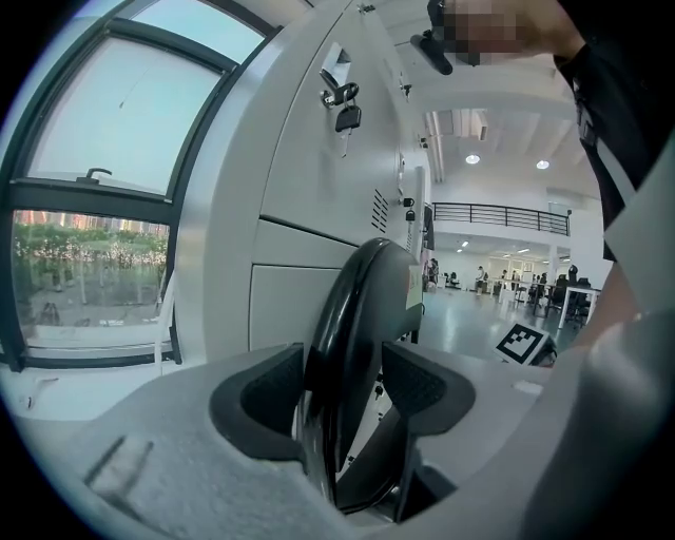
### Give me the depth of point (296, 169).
10.8 cm

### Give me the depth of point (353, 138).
16.4 cm

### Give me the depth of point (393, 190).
30.7 cm

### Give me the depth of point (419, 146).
58.5 cm

